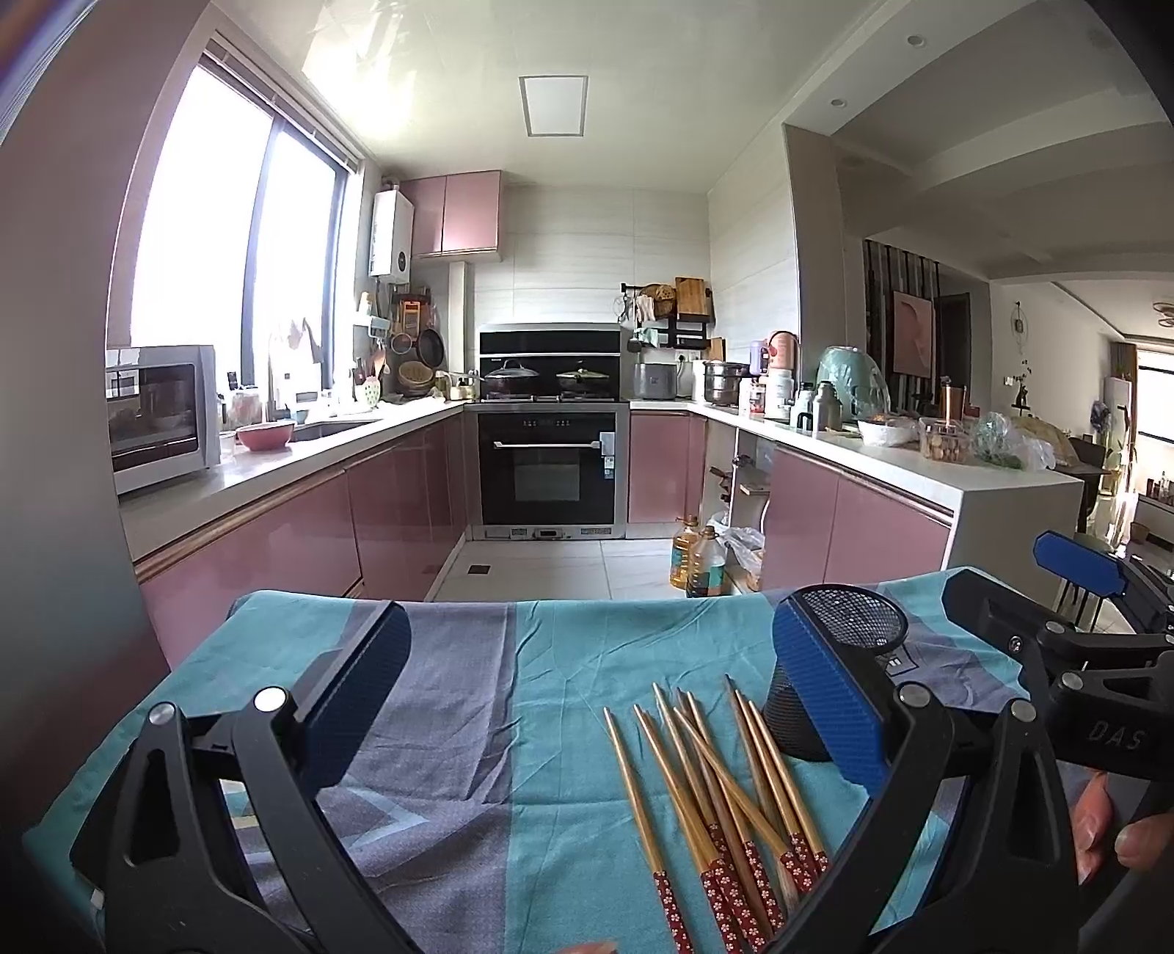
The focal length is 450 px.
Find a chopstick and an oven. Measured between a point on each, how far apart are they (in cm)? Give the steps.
Chopstick: at (654, 859), depth ~ 16.8 cm
Oven: at (548, 468), depth ~ 242.1 cm
Gap across the image ~ 34.7 cm
Depth gap = 242.1 - 16.8 = 225.3 cm
Total distance = sqrt(gap across the image**2 + depth gap**2) = sqrt(34.7**2 + 225.3**2) = 228.0 cm
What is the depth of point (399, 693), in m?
0.29
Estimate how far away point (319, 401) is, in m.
1.75
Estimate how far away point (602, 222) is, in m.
2.63
